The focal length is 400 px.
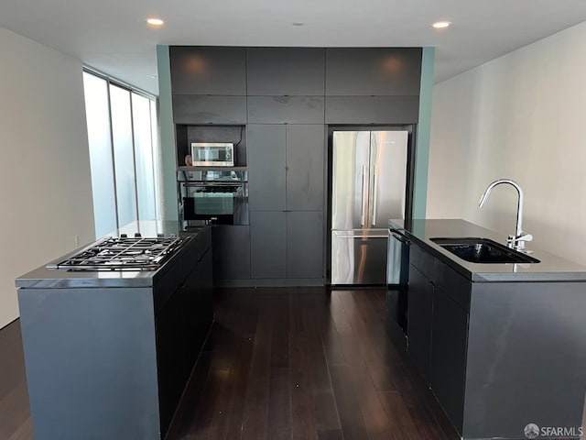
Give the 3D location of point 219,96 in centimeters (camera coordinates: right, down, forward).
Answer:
(-81, -136, 446)

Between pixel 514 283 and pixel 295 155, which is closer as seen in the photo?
pixel 514 283

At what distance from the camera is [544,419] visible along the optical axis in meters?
2.10

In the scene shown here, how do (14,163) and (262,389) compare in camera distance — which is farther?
(14,163)

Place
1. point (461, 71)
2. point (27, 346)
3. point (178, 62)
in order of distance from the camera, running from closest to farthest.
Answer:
1. point (27, 346)
2. point (178, 62)
3. point (461, 71)

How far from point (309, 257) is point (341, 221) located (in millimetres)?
567

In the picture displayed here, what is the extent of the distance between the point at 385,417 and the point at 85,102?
16.5ft

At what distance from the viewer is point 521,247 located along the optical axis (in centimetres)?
241

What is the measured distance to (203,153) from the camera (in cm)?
462

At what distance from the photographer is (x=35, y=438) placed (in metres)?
2.04

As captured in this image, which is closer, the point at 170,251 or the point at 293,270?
the point at 170,251

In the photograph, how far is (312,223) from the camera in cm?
470

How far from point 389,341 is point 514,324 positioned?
1.46m

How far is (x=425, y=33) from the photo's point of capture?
12.4 feet

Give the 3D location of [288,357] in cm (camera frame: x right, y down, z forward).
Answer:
(-3, 105, 311)

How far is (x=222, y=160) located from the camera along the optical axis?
4645mm

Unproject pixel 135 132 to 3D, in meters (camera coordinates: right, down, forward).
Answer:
(-2.80, -1.55, 7.16)

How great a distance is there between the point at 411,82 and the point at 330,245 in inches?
80.6

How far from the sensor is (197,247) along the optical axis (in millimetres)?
2965

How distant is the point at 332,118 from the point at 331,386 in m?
2.92

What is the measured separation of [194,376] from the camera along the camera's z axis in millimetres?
2807

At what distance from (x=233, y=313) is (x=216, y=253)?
96 centimetres

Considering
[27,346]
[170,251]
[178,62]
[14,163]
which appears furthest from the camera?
[178,62]
